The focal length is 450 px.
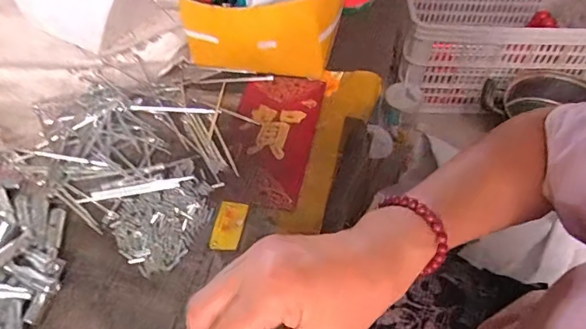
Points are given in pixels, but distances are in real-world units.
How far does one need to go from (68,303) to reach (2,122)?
236mm

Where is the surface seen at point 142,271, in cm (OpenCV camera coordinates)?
(-12.1, 8.6, 37.8)

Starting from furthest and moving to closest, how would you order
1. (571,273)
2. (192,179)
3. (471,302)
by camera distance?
1. (471,302)
2. (192,179)
3. (571,273)

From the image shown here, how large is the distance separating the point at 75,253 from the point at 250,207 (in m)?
0.149

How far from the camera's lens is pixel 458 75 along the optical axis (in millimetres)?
1163

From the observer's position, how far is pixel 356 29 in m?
1.021

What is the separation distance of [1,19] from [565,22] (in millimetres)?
1507

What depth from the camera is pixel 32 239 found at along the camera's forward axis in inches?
15.47

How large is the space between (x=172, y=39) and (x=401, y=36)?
0.675 m

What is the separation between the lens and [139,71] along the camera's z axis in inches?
20.56

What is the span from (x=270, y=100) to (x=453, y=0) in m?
1.128

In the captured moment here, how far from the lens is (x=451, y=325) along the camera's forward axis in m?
0.459

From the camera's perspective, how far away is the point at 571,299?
312 millimetres

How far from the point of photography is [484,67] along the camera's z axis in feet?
3.718

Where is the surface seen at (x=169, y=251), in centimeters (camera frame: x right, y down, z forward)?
(-10.1, 7.1, 38.5)

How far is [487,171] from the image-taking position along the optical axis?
14.35 inches

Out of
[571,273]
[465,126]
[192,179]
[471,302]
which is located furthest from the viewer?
[465,126]

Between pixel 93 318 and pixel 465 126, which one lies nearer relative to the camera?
pixel 93 318

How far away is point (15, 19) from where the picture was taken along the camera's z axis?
59.5 centimetres

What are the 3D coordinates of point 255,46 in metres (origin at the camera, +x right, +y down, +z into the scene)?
(-0.040, -0.126, 0.480)

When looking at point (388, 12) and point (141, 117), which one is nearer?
point (141, 117)

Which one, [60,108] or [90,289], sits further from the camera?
[60,108]

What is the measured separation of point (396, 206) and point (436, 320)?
0.673 ft
